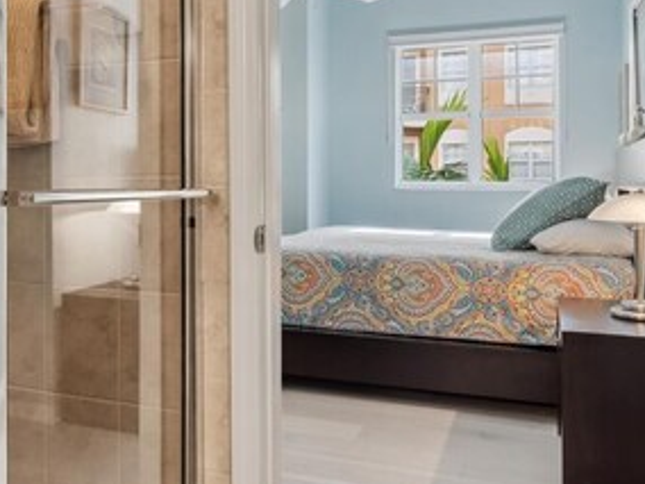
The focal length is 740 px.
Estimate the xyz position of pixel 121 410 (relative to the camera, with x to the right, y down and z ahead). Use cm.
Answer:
(-37, 30, 133)

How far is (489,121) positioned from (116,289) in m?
5.11

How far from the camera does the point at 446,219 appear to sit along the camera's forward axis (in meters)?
6.02

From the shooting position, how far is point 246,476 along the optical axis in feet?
4.72

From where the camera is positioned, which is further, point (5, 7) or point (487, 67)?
point (487, 67)

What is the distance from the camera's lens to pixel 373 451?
8.84 ft

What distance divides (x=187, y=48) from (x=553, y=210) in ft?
8.38

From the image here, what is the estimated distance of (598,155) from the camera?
566 centimetres

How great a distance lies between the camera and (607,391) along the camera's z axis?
2.33 metres

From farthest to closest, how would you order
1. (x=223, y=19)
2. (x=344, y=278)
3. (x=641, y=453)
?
(x=344, y=278) → (x=641, y=453) → (x=223, y=19)

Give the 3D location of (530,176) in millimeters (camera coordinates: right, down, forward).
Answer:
(1588, -523, 5933)

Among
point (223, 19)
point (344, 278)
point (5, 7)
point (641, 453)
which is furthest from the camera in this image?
point (344, 278)

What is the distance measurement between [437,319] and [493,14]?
342 cm

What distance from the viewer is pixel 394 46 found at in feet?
19.9

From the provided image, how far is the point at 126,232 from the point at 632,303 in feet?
6.37

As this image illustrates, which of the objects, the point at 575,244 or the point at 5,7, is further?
the point at 575,244

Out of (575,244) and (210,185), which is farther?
(575,244)

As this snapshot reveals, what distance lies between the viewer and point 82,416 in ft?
4.05

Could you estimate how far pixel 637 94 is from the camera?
14.0 ft

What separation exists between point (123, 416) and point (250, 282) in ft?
1.11

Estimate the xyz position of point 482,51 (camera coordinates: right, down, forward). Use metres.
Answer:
(1.25, -1.52, 5.98)

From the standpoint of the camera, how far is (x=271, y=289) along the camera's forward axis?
4.85 feet

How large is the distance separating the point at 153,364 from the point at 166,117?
1.54 ft
